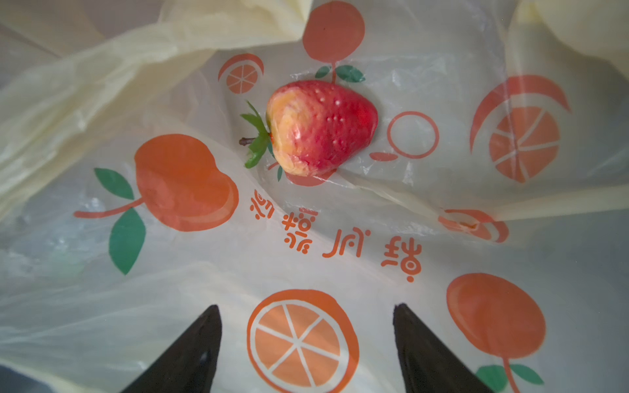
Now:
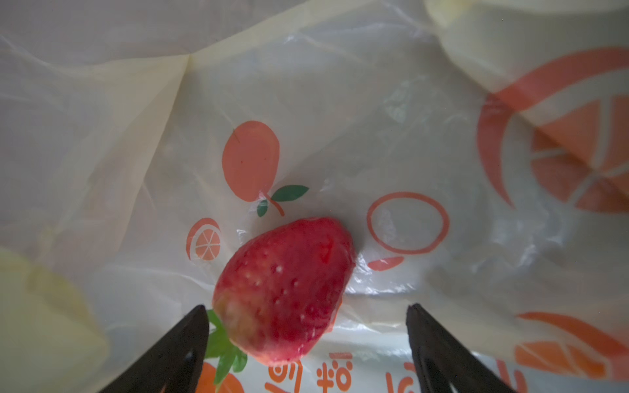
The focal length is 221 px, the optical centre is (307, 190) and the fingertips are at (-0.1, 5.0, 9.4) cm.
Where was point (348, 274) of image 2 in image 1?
[363, 146]
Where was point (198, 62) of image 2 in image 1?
out of view
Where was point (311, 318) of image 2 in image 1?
[338, 147]
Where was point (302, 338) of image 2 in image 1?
[327, 154]
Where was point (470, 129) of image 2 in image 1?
[477, 101]
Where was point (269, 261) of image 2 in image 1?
[333, 94]
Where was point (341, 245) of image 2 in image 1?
[370, 124]
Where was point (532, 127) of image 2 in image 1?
[503, 115]
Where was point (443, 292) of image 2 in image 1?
[410, 187]
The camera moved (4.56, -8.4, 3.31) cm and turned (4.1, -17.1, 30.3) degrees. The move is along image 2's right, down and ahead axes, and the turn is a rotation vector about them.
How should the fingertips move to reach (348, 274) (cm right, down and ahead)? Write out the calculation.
In image 1: (363, 146)
Lens distortion: small
With the camera's turn undone = (363, 146) rotated by (-4.1, 17.1, -30.3) degrees = (406, 115)
Parallax in y = 115 − 274 = -159 px
Pixels from centre = 115 − 190 = -75 px
Depth = (focal length × move down − pixels from centre × move ahead) / parallax = (221 × (-8.4) − (-75) × 3.31) / (-159) = (-1856.4 − (-248.25)) / (-159) = -1608.15 / (-159) = 10.1 cm
Right of the camera ≈ 1.9 cm
Down from the camera ≈ 3.6 cm
From the fingertips = (right, down, depth) − fingertips = (1.9, 3.6, 10.1) − (-0.1, 5.0, 9.4) = (2.0, -1.4, 0.7) cm
If I closed now, would that point be between the fingertips? maybe
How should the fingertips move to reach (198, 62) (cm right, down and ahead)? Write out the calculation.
In image 1: out of view, so can't triangulate
Depth by eye ≈ 13.4 cm
Right of the camera ≈ -6.6 cm
Down from the camera ≈ -7.2 cm
From the fingertips = (right, down, depth) − fingertips = (-6.6, -7.2, 13.4) − (-0.1, 5.0, 9.4) = (-6.5, -12.2, 4.0) cm
If I closed now, would that point be between the fingertips? no
